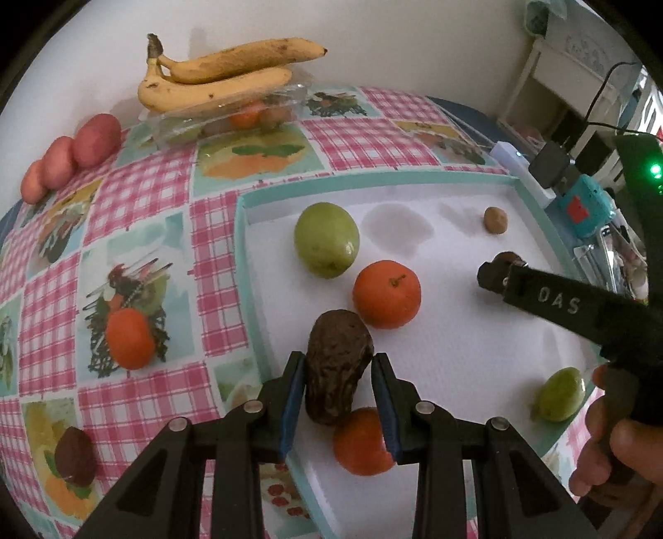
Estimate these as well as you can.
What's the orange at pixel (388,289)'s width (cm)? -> The orange at pixel (388,289): about 3.7 centimetres.
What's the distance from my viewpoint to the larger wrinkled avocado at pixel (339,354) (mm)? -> It's roughly 108 millimetres from the lens.
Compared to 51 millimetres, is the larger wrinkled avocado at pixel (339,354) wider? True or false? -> false
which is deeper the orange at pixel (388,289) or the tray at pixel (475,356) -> The tray, by depth.
